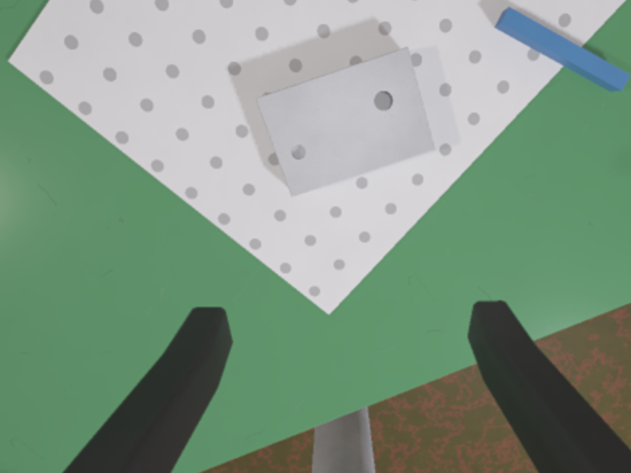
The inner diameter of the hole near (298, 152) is 0.4 inches.
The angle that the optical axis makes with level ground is 75 degrees.
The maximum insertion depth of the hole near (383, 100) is 0.4 inches.
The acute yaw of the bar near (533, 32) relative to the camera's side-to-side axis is 23 degrees.
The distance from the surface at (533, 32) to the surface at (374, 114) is 4.3 inches.
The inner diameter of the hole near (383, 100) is 0.5 inches.
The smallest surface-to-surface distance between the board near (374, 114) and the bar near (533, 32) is 2.3 inches.
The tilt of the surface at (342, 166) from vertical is 90 degrees.
